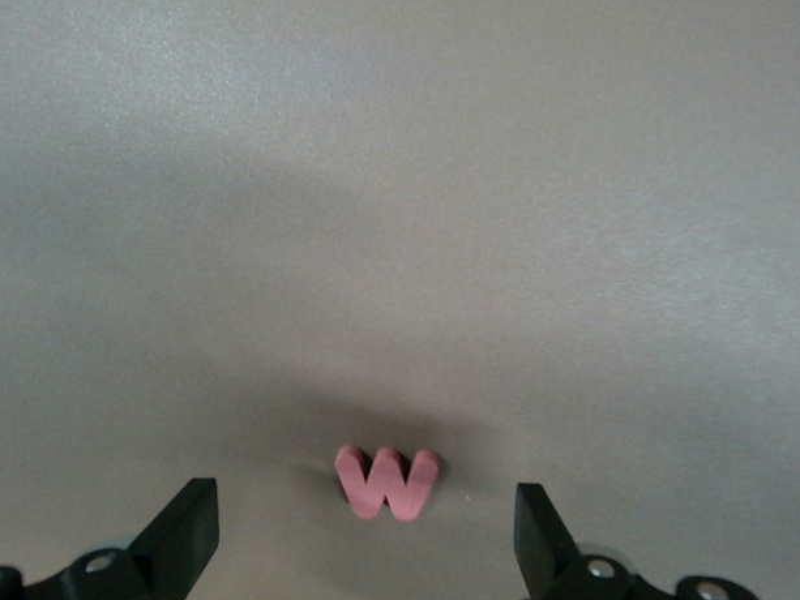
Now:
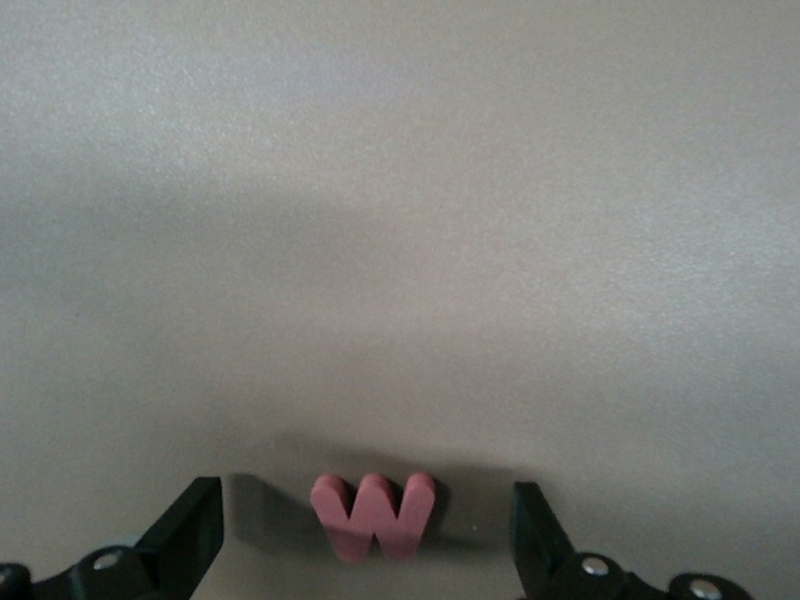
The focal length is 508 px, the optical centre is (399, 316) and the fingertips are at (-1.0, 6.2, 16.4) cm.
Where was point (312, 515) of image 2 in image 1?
[333, 477]
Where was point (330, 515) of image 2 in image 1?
[351, 479]
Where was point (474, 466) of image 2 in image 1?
[474, 446]
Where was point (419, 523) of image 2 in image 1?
[424, 490]
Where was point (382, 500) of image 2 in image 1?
[393, 469]
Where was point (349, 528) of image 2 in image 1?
[365, 491]
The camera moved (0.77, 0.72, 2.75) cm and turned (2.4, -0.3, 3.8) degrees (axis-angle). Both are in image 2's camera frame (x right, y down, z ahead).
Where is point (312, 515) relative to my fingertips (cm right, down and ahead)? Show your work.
Match in image 1: (333, 477)
Lens distortion: small
With the camera's turn undone = (333, 477) rotated by (-2.4, 0.3, -3.8) degrees = (346, 505)
Parallax in x = 346 − 312 = 34 px
Pixels from centre = 346 − 399 = -53 px
Depth = (focal length × move right − pixels from centre × move ahead) ÷ parallax = (508 × 0.77 − (-53) × 2.75) ÷ 34 = (391.16 − (-145.75)) ÷ 34 = 536.91 ÷ 34 = 15.8 cm
Right of the camera = (x − centre x) × depth ÷ focal length = (312 − 399) × 15.8 ÷ 508 = -2.7 cm
Down from the camera = (y − centre y) × depth ÷ focal length = (515 − 316) × 15.8 ÷ 508 = 6.2 cm
Offset = (right, down, depth) − fingertips = (-2.7, 6.2, 15.8) − (-1.0, 6.2, 16.4) = (-1.7, 0.0, -0.6) cm
Would closing now pinch that exact spot? yes
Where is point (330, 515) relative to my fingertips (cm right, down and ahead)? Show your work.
Match in image 1: (351, 479)
Lens distortion: small
With the camera's turn undone = (351, 479) rotated by (-2.4, 0.3, -3.8) degrees = (365, 506)
Parallax in x = 365 − 330 = 35 px
Pixels from centre = 365 − 399 = -34 px
Depth = (focal length × move right − pixels from centre × move ahead) ÷ parallax = (508 × 0.77 − (-34) × 2.75) ÷ 35 = (391.16 − (-93.5)) ÷ 35 = 484.66 ÷ 35 = 13.8 cm
Right of the camera = (x − centre x) × depth ÷ focal length = (330 − 399) × 13.8 ÷ 508 = -1.9 cm
Down from the camera = (y − centre y) × depth ÷ focal length = (515 − 316) × 13.8 ÷ 508 = 5.4 cm
Offset = (right, down, depth) − fingertips = (-1.9, 5.4, 13.8) − (-1.0, 6.2, 16.4) = (-0.9, -0.8, -2.6) cm
Would closing now pinch that exact spot? maybe
